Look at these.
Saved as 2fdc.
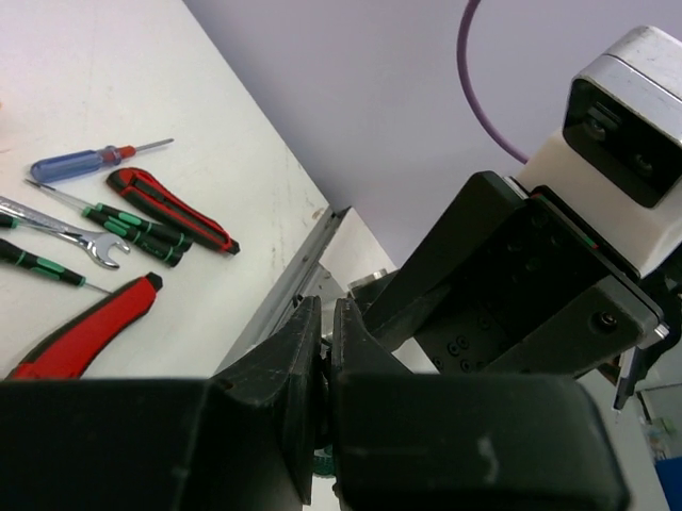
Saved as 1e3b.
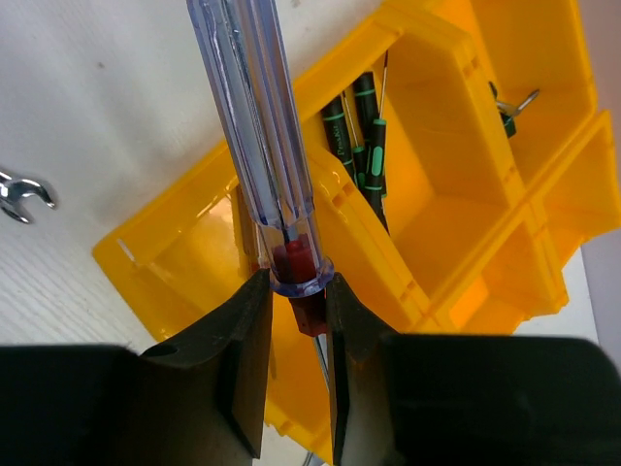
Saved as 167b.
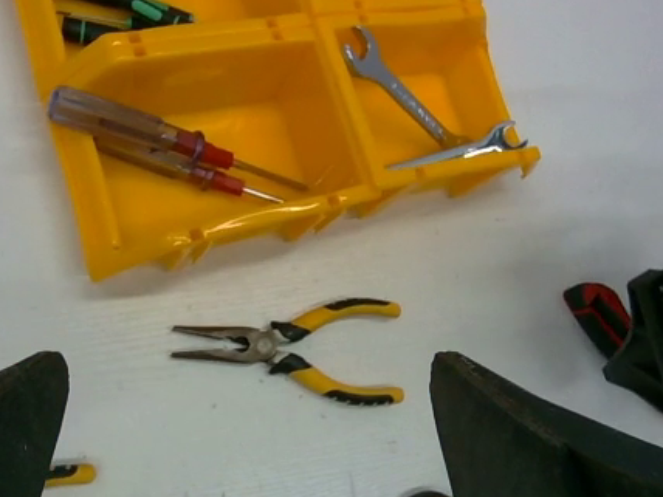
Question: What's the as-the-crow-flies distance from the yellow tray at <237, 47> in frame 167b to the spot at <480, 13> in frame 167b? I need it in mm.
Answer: Around 191mm.

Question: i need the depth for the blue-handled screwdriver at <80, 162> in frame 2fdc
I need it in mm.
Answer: Approximately 378mm.

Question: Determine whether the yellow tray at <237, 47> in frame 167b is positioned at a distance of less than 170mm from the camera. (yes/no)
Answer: no

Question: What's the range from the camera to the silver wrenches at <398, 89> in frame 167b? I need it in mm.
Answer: 436mm or so.

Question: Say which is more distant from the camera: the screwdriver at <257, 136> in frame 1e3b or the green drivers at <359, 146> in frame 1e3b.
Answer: The green drivers is further away.

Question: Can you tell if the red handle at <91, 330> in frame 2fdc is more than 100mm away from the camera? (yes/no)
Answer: yes

